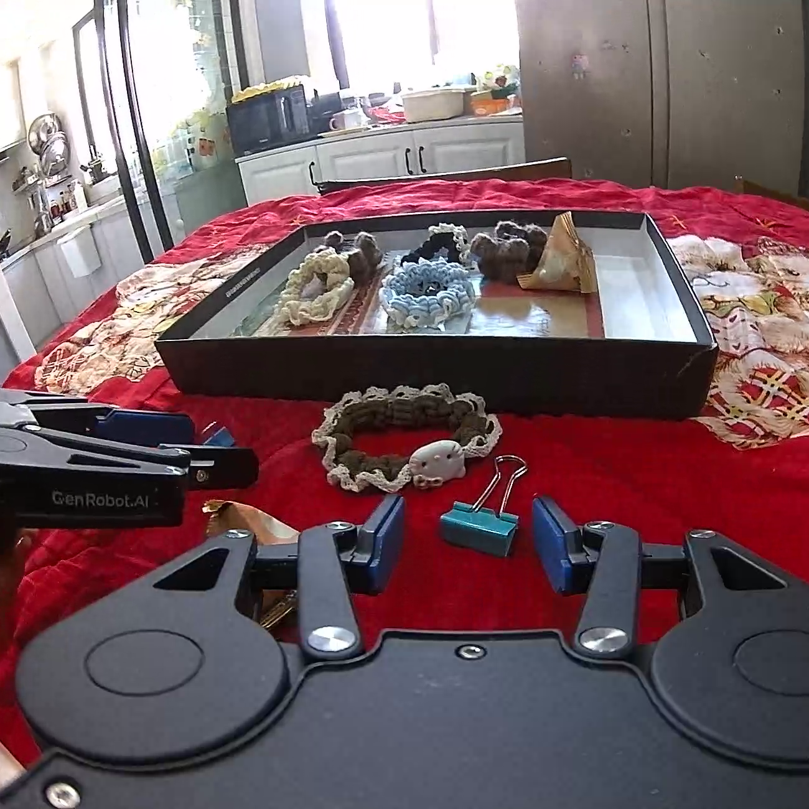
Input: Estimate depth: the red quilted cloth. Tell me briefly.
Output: 17.3 centimetres.
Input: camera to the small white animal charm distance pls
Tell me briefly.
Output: Depth: 18.7 centimetres.
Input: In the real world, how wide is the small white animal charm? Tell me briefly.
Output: 2.3 centimetres
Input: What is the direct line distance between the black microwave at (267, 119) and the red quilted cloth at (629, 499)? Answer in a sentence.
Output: The distance is about 218.4 centimetres.
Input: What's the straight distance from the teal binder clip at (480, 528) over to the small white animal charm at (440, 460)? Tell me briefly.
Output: Just about 3.9 centimetres.
